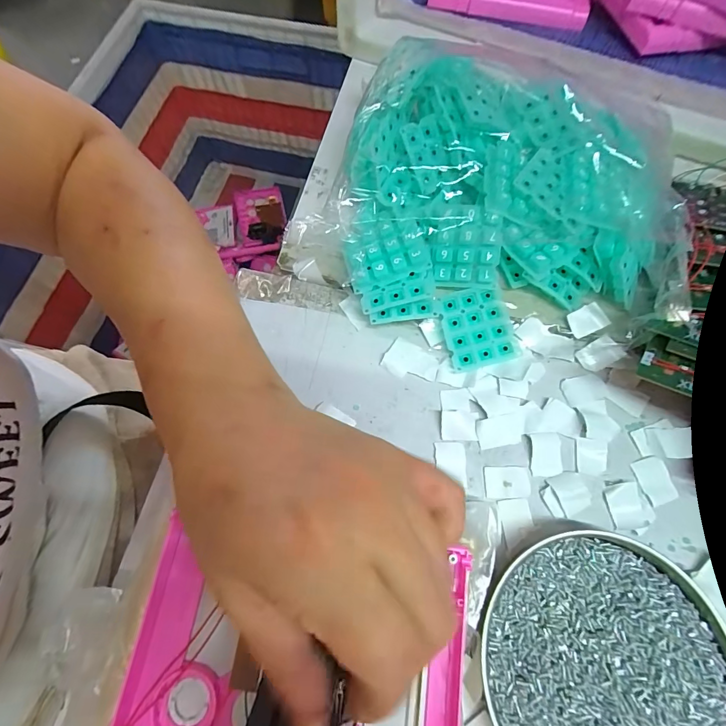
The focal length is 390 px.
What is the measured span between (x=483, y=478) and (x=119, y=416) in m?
0.31

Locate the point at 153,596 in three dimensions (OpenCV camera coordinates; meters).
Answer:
(-0.113, 0.126, 0.209)

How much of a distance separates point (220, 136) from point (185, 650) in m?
1.29

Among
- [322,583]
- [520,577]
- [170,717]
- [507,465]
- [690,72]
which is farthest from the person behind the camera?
[690,72]

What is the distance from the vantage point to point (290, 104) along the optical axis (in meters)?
0.98

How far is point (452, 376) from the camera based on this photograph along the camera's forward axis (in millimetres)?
288

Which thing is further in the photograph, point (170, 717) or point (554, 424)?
point (554, 424)

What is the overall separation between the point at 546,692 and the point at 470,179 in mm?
332

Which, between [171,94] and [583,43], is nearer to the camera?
[583,43]

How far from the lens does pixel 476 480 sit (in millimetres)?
265

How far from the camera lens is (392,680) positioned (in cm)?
11.0

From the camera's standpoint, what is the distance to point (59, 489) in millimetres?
273

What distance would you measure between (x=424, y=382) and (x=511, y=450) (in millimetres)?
76

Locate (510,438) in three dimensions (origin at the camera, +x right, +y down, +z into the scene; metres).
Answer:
(0.103, 0.053, 0.271)

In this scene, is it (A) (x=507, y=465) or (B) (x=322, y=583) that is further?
(A) (x=507, y=465)

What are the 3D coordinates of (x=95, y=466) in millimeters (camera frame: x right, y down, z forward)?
(-204, 79, 296)

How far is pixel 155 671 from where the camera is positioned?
197 mm

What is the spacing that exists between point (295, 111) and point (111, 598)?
1096mm

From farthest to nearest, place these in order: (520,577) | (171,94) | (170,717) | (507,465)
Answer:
1. (171,94)
2. (507,465)
3. (520,577)
4. (170,717)

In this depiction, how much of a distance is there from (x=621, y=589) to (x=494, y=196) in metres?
0.27

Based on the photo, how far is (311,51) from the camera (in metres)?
0.85

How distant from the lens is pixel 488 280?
0.940 ft

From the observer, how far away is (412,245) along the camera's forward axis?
10.97 inches
